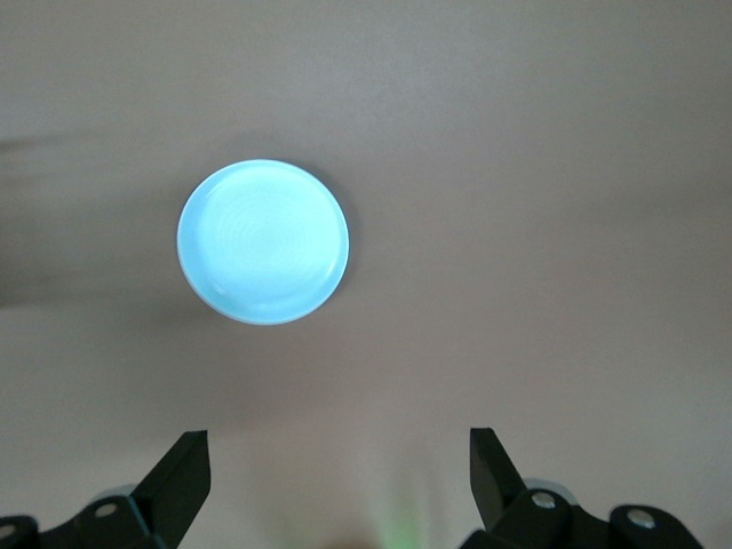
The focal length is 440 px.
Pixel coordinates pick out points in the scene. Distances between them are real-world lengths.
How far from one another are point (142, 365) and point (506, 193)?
0.481 metres

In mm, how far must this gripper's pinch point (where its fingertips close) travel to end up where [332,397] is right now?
426

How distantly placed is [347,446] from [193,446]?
0.500 meters

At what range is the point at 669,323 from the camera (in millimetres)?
603

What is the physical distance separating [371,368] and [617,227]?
0.357 m

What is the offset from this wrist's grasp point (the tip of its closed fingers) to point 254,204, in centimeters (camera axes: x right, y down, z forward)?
(-11.5, -13.9, 32.4)

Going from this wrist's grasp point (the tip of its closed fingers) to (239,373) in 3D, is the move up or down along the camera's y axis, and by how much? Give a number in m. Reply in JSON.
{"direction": "down", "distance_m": 0.061}

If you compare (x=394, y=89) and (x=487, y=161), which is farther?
(x=487, y=161)

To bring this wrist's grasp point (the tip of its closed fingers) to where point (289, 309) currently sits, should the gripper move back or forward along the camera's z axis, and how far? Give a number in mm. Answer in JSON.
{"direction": "forward", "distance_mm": 360}

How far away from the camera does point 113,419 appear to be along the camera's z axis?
0.548 metres

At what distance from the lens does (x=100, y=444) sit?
0.555 m

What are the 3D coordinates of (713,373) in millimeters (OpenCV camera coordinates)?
(502, 142, 640)

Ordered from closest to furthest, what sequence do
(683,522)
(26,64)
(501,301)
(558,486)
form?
(26,64)
(501,301)
(558,486)
(683,522)

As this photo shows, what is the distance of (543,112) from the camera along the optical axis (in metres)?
0.496

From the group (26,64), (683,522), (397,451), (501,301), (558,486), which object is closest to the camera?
(26,64)

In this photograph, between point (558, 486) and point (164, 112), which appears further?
point (558, 486)

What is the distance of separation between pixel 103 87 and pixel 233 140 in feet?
0.435

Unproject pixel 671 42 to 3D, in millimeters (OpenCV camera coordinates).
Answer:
(337, -260, 488)

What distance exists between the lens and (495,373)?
0.595 m

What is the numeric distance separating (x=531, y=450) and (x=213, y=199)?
55.2 cm

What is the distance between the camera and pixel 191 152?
465 millimetres

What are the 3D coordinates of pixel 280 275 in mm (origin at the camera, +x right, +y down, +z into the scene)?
(-103, -1, 517)

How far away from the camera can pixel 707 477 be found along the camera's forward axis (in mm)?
703

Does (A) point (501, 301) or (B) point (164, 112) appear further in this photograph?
(A) point (501, 301)

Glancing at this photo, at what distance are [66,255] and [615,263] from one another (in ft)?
2.148

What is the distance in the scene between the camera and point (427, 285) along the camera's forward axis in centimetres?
54.3

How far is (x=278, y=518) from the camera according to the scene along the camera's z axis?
2.053 ft
